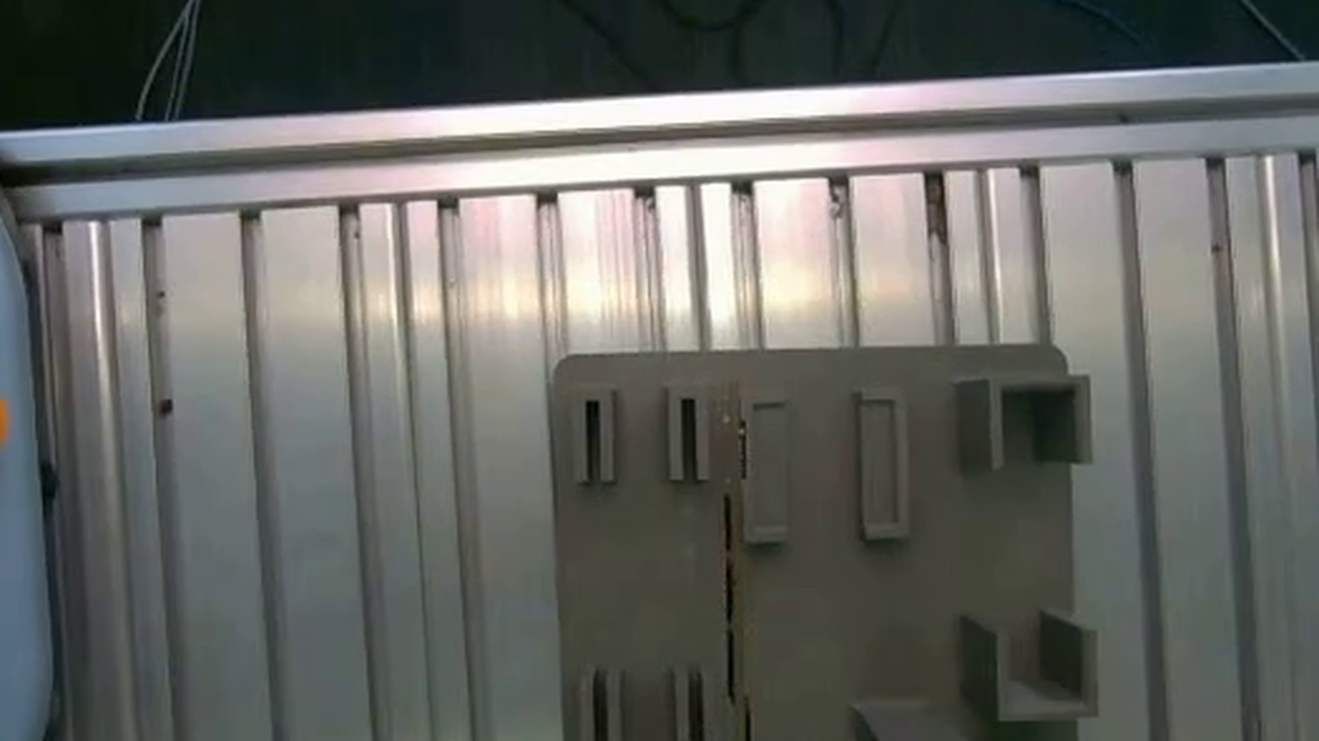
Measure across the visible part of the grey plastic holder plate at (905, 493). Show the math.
Actual size ≈ 20.3 cm
Opposite edges: (560, 621), (1068, 610)
Size in pixels = √((1068 − 560)² + (621 − 610)²) = 508 px
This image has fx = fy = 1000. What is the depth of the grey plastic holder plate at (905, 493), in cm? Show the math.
Depth = focal length × actual size ÷ size in pixels = 1000 × 20.3 ÷ 508 = 40.0 cm
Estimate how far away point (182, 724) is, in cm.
39.8
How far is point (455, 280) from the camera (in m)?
0.407
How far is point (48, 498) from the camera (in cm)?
38.7
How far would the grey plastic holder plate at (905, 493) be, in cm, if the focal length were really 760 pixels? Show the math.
Depth = focal length × actual size ÷ size in pixels = 760 × 20.3 ÷ 508 = 30.4 cm
